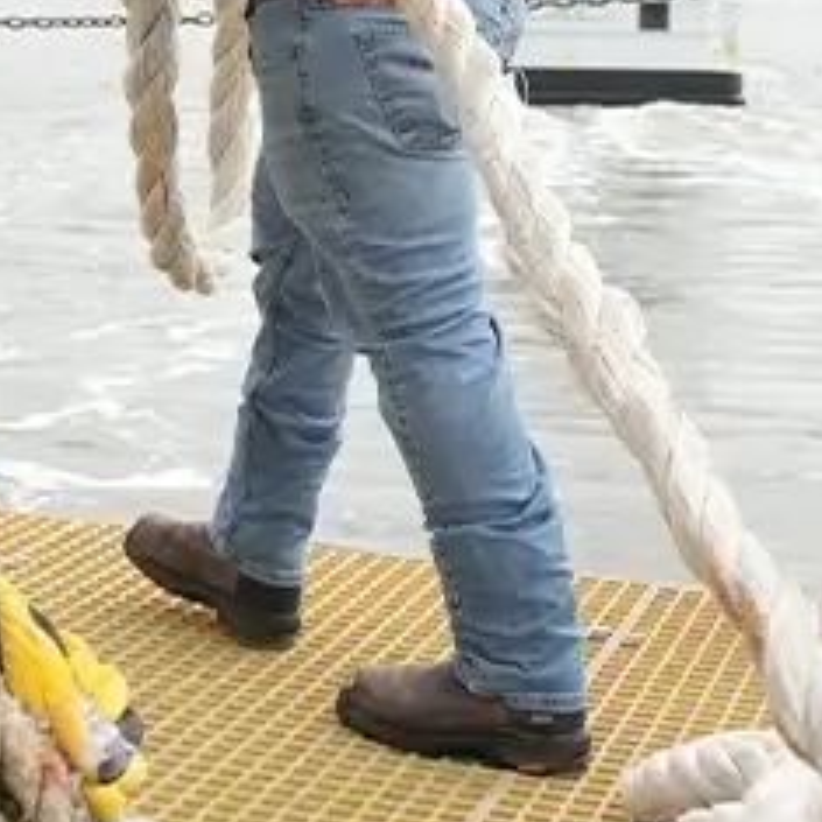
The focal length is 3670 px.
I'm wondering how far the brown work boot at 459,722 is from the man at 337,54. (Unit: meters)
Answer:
Approximately 0.84 m.
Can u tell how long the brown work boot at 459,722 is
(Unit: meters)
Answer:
0.31 m or so.
